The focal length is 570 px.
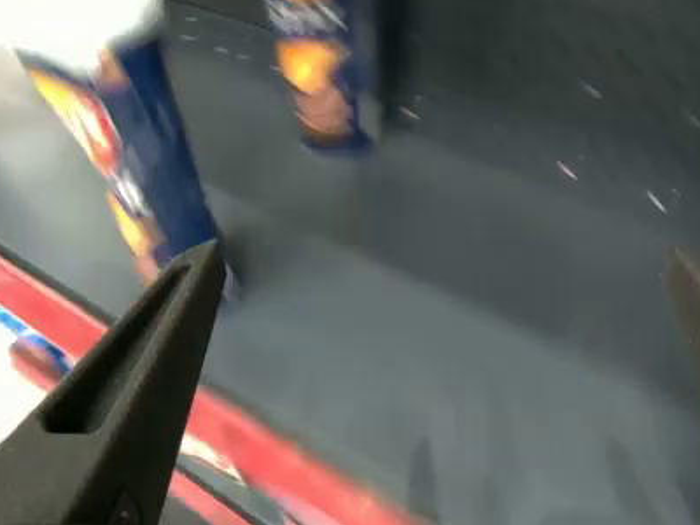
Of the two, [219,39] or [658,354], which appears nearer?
[658,354]

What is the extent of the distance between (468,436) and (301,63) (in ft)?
0.987

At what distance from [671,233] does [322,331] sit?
27.5 centimetres

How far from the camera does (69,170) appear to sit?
0.508m

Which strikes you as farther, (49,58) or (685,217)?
(685,217)

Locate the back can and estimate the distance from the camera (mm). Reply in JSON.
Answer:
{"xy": [317, 53], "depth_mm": 438}

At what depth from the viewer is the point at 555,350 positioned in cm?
35.8

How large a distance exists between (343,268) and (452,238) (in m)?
0.085

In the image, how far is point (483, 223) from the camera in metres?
0.436

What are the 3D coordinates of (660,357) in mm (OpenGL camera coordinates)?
(200, -61, -347)

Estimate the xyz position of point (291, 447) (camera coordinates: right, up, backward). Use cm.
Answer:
(-3.3, -10.8, -33.5)

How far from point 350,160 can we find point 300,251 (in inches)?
4.23

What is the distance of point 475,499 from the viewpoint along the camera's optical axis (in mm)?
303

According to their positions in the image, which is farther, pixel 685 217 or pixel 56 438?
pixel 685 217

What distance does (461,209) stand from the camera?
1.466 ft

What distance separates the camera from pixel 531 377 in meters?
0.347

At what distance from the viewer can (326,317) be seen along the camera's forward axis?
0.390m

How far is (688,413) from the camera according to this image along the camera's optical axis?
0.321 meters
